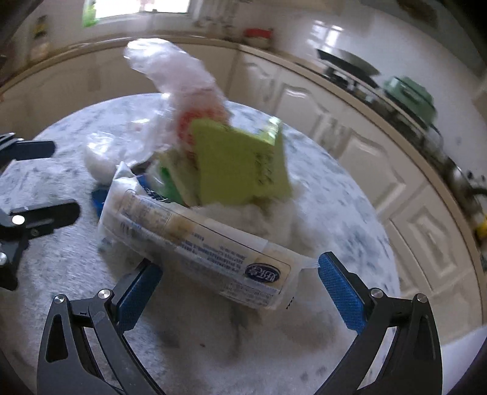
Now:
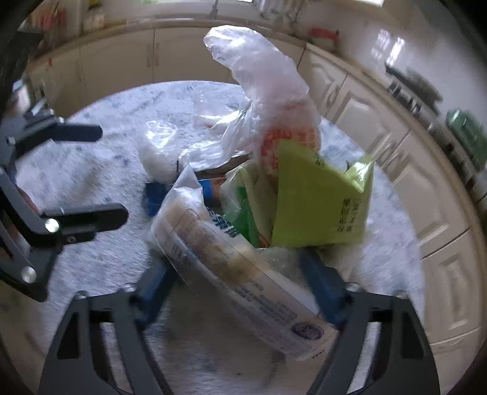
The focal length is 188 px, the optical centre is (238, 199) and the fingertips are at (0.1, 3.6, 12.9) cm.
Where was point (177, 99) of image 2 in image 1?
[115, 113]
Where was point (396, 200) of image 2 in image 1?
[333, 165]
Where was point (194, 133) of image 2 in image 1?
[129, 139]
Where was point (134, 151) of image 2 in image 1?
[82, 162]
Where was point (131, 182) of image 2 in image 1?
[81, 188]
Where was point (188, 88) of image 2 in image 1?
[124, 103]
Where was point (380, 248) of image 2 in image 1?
[323, 206]
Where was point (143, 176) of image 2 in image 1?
[90, 181]
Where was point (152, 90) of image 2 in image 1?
[94, 110]
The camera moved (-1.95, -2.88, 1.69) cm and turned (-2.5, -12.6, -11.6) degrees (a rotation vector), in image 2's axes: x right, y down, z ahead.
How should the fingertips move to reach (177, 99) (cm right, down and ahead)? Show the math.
Match in image 1: (115, 113)
Lens distortion: too large to triangulate
Depth ≈ 22.0 cm
Right of the camera ≈ -8.4 cm
Down from the camera ≈ -13.6 cm
From the fingertips = (right, down, depth) − fingertips = (-8.4, -13.6, 22.0) − (0.1, 3.6, 12.9) = (-8.5, -17.2, 9.1) cm
Between the fingers? no
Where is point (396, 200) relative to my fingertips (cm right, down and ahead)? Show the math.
Match in image 1: (333, 165)
Lens distortion: too large to triangulate
Depth ≈ 20.3 cm
Right of the camera ≈ 23.1 cm
Down from the camera ≈ 0.3 cm
From the fingertips = (right, down, depth) − fingertips = (23.1, 0.3, 20.3) − (0.1, 3.6, 12.9) = (23.0, -3.3, 7.4) cm
Between the fingers? no
